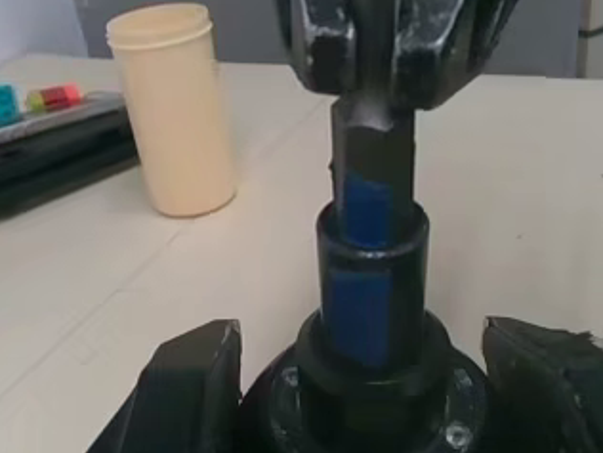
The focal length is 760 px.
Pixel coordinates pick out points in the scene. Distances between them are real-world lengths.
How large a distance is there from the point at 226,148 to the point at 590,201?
21.6 cm

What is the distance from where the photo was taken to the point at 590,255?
1.241ft

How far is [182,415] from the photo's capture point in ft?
0.23

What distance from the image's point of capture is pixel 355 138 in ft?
0.23

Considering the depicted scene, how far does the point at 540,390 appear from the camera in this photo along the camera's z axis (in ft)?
0.25

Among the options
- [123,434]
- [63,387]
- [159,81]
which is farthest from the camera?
[159,81]

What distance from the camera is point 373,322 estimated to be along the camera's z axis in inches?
2.83

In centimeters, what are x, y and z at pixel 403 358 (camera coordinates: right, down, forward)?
(1.0, 1.3, 7.4)

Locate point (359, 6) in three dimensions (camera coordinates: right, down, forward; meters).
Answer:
(0.005, -0.019, 0.067)

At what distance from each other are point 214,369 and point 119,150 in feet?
1.56

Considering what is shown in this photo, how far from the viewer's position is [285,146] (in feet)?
1.82

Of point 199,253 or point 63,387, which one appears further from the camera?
point 199,253

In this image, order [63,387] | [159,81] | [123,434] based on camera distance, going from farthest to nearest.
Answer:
[159,81] → [63,387] → [123,434]

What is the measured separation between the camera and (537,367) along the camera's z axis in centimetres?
7.7

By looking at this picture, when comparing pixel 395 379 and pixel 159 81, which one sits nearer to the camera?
pixel 395 379

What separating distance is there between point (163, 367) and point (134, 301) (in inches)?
13.06

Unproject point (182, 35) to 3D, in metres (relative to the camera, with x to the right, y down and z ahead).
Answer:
(-0.066, -0.105, 0.425)

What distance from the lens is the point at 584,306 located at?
1.114 ft

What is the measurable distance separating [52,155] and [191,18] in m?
0.14

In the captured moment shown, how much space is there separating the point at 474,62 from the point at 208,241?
38.3 cm

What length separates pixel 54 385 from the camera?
0.34 m

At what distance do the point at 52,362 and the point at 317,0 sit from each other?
32.6 centimetres
